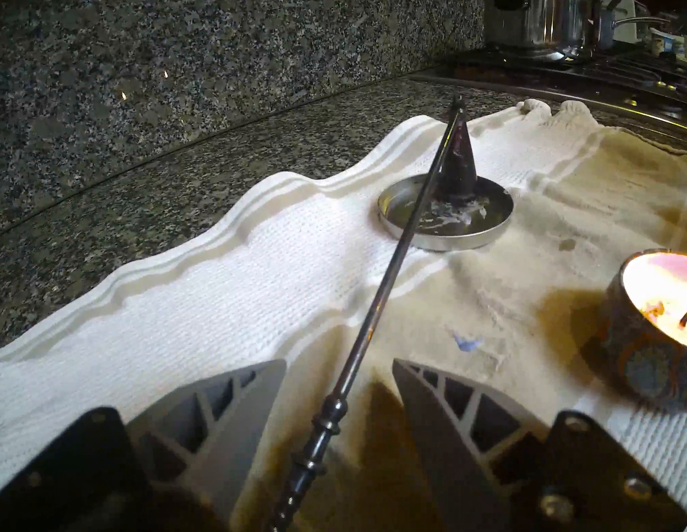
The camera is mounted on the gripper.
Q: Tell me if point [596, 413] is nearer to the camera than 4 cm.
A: Nope.
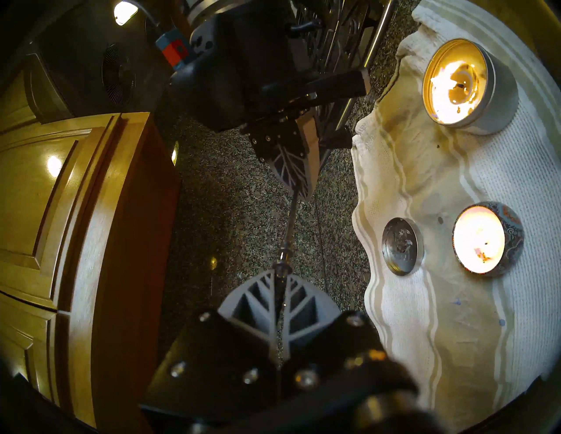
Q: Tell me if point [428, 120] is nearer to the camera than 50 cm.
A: Yep.
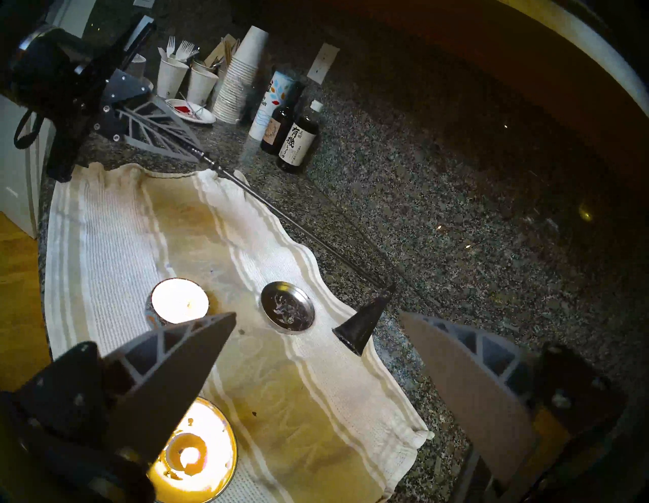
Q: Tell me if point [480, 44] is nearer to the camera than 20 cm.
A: Nope.
